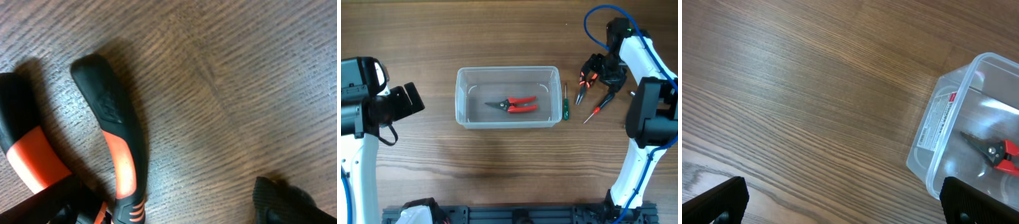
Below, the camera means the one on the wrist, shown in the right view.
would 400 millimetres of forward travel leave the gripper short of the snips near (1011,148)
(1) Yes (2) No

2

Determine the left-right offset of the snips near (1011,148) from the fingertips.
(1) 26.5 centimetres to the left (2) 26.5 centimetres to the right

2

